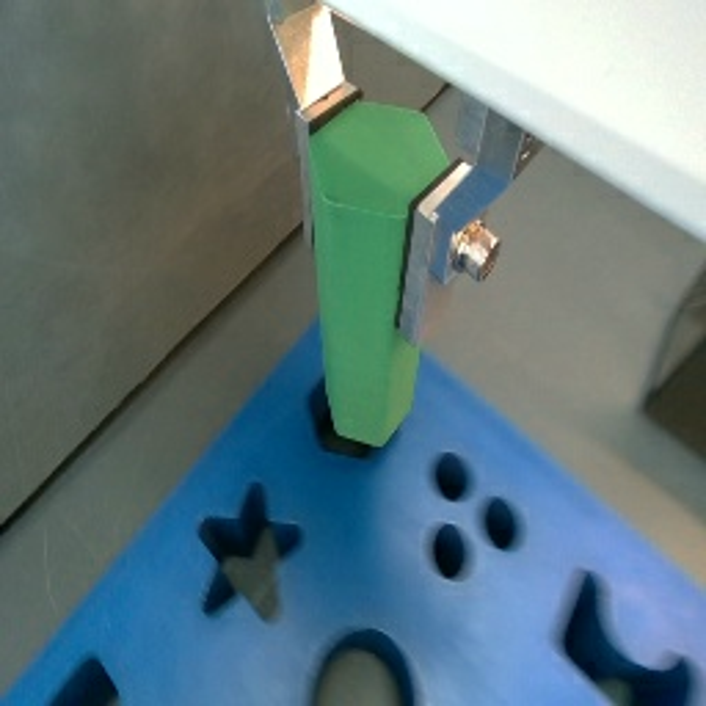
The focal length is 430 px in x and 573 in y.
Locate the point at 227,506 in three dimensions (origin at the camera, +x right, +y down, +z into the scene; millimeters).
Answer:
(-53, 51, 196)

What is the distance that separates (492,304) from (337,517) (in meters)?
0.184

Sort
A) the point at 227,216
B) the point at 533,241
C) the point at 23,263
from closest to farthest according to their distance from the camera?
the point at 23,263, the point at 227,216, the point at 533,241

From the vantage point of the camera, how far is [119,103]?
0.811 feet

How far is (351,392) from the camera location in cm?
17.6

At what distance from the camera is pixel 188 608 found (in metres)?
0.177

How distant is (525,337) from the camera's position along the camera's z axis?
30.3 cm

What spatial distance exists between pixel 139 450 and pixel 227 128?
0.169 m

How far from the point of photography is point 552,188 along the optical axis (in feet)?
1.227

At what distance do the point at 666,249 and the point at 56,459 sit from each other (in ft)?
1.475

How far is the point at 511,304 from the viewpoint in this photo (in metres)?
0.316

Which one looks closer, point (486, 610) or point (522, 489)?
point (486, 610)

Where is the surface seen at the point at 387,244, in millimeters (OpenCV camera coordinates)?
(12, -24, 121)

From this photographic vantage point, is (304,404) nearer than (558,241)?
Yes

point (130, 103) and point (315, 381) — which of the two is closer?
point (315, 381)

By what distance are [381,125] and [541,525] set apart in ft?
0.491

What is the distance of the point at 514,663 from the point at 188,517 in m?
0.144

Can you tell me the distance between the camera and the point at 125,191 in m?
0.255

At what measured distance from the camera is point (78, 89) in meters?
0.233

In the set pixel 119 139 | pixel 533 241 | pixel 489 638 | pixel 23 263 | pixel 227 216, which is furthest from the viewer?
pixel 533 241

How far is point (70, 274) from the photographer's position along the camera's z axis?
240mm

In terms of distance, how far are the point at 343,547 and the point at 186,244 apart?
18.2 cm

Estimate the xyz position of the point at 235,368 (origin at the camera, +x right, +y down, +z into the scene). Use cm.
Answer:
(-7.2, 0.6, 28.6)
